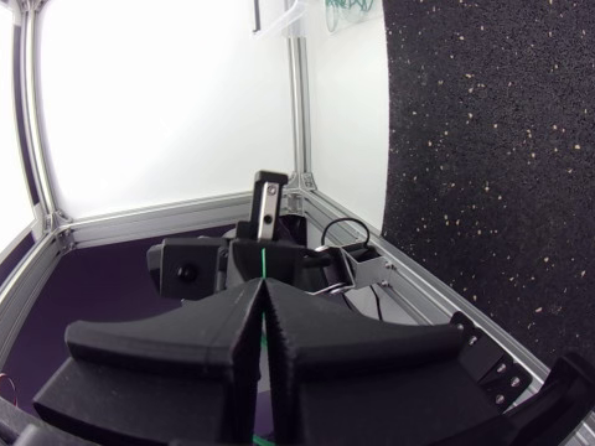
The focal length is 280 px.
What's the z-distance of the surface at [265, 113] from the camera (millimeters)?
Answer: The z-distance from the camera to the surface at [265, 113] is 733 millimeters.
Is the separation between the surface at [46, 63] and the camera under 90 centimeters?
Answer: Yep.
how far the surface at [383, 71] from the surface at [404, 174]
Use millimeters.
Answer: The actual distance between the surface at [383, 71] and the surface at [404, 174] is close to 183 millimeters.
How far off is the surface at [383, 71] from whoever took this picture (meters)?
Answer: The distance between the lens and the surface at [383, 71] is 0.423 meters.
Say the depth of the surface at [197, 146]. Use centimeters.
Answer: In camera coordinates, the surface at [197, 146] has a depth of 70.1 centimeters.
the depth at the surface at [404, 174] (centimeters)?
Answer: The distance from the camera to the surface at [404, 174] is 43.1 centimeters.
